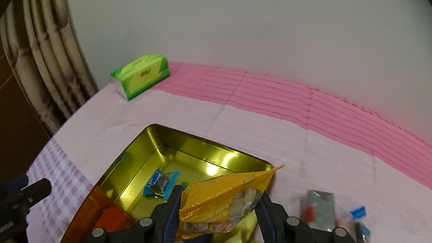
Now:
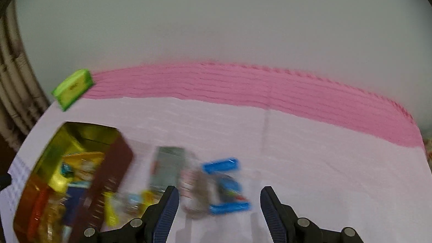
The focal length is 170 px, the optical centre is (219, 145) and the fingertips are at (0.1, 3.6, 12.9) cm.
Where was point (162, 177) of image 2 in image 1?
[320, 224]
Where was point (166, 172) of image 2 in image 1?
[323, 220]
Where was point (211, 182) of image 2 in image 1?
[353, 228]
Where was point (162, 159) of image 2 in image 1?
[315, 205]
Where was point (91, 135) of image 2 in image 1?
[187, 147]
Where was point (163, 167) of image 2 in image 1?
[318, 214]
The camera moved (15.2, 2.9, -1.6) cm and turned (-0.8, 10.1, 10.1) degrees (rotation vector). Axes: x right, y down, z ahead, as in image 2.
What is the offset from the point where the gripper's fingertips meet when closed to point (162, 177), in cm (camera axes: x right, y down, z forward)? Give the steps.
Match in image 1: (320, 224)
Lens distortion: too large to triangulate
Depth ≈ 17.2 cm
Right of the camera ≈ -6.0 cm
Down from the camera ≈ 3.4 cm
Offset = (right, down, depth) − fingertips = (-6.0, 3.4, 17.2) − (0.1, 3.6, 12.9) = (-6.1, -0.2, 4.3) cm
Is that point where the fingertips would close? no
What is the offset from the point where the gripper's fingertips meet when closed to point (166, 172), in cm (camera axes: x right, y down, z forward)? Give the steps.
Match in image 1: (323, 220)
Lens distortion: too large to triangulate
Depth ≈ 17.5 cm
Right of the camera ≈ -5.6 cm
Down from the camera ≈ 2.9 cm
Offset = (right, down, depth) − fingertips = (-5.6, 2.9, 17.5) − (0.1, 3.6, 12.9) = (-5.7, -0.7, 4.6) cm
Is that point where the fingertips would close? no
